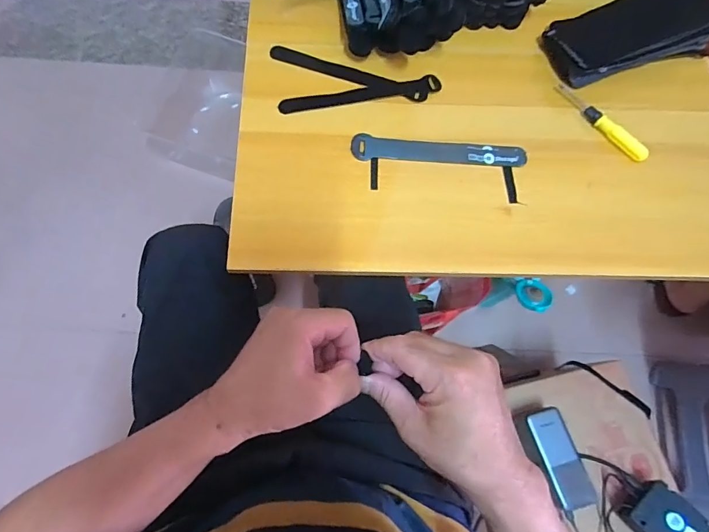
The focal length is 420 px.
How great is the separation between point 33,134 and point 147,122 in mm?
278

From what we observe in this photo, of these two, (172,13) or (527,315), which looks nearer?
(527,315)

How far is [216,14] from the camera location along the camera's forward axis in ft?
3.705

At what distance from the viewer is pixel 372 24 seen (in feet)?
1.606

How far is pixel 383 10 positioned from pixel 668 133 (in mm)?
364

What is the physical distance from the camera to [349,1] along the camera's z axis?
51.1cm

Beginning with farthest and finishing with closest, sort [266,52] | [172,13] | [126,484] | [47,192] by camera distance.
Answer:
1. [172,13]
2. [47,192]
3. [266,52]
4. [126,484]

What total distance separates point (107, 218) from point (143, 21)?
61.4 centimetres

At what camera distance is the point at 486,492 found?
0.282 m

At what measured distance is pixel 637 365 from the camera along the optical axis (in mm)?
955

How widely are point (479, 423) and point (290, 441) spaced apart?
0.779 ft

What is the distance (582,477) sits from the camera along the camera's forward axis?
610mm

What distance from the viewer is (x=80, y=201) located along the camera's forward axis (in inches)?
37.94

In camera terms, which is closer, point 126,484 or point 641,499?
point 126,484

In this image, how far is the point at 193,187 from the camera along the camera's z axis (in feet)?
3.372

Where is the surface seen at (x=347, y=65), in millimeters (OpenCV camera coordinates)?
(-10, -252, 527)

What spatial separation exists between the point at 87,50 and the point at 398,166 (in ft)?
3.416

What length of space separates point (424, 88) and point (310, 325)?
0.358 meters

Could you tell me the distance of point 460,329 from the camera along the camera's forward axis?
1022 mm

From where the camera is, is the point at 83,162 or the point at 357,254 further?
the point at 83,162

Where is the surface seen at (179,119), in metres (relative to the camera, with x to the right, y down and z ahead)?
(-0.438, -0.367, 1.026)

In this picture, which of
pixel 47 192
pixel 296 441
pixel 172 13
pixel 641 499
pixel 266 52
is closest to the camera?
pixel 296 441

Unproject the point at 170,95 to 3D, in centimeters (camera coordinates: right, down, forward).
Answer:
(-45.8, -42.5, 101.7)
